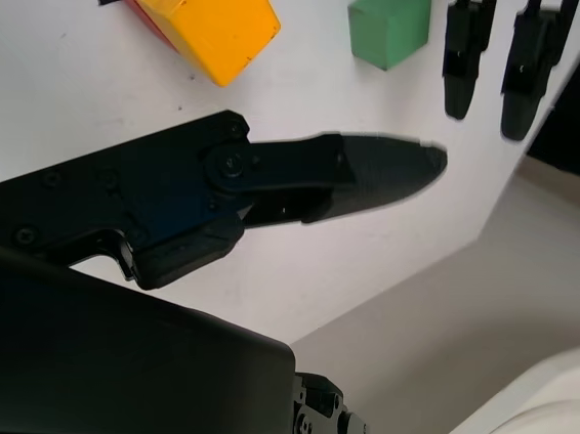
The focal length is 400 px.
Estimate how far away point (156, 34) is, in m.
0.273
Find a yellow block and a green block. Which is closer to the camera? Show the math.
Yellow block: at (222, 35), depth ≈ 19.7 cm
Green block: at (390, 29), depth ≈ 31.8 cm
Compare the depths: 19.7 < 31.8
Answer: yellow block
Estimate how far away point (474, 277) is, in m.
1.060
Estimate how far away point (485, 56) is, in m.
0.472
